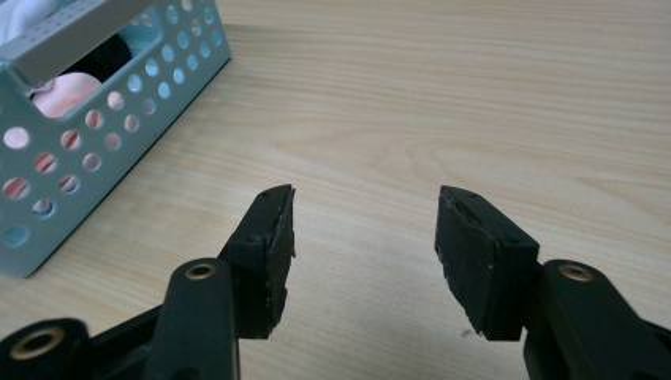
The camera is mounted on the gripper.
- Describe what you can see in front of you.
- I see a light wood-grain surface with a blue perforated basket with a grey handle at the upper left, holding some pink, white and black items. My two black gripper fingers reach in from the bottom of the view, and there is nothing between them but the bare surface.
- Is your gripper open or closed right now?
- My gripper is open, with a clear gap between its two fingers.
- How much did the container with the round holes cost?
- I can't tell its price from a photo.
- Which one is less deep in the scene, the spot at pixel (396, 350) or the spot at pixel (581, 60)?
- the spot at pixel (396, 350)
- Please tell me the depth of the basket at (119, 95) as seen from the camera. Round it. Don't use digits.
- eighteen centimetres
- Compute the norm of the vector from the spot at pixel (581, 60) to the basket at (119, 95). Round it. Don't use digits.
- twenty-eight centimetres
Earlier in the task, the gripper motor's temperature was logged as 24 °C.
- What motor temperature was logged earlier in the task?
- The gripper motor's temperature was logged as 24 °C.
- What's the distance from my viewpoint to the spot at pixel (363, 241)? Round it. Don't use digits.
- sixteen centimetres
